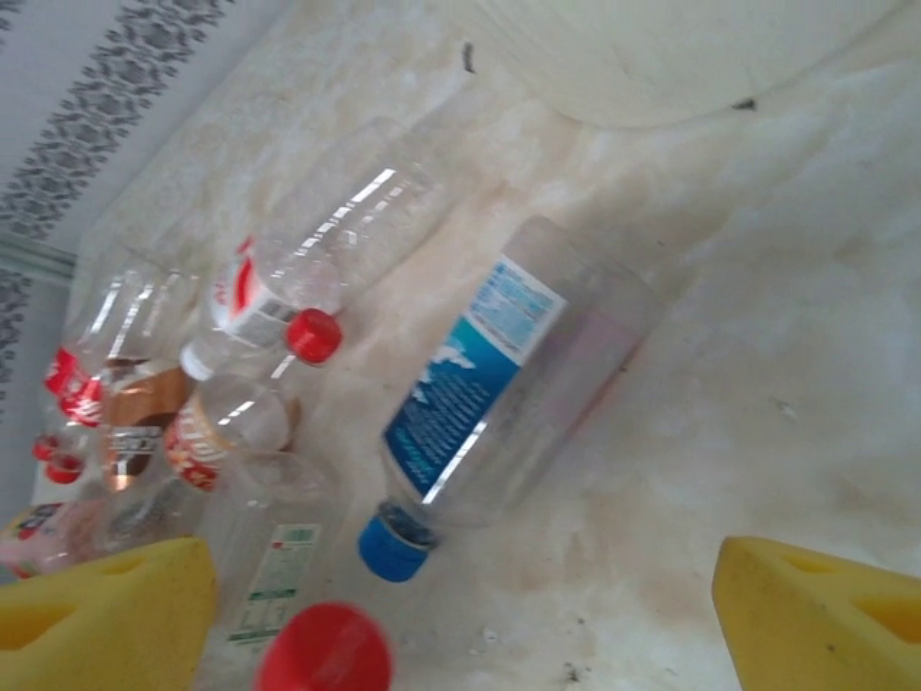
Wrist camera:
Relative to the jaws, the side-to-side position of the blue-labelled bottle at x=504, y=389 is 1.5 centimeters to the right.
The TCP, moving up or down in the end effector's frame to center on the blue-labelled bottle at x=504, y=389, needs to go 2.6 centimeters down.
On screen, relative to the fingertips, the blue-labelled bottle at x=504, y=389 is higher.
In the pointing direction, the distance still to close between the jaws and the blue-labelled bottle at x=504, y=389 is 10.5 centimeters.
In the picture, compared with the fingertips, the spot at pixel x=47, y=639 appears lower.
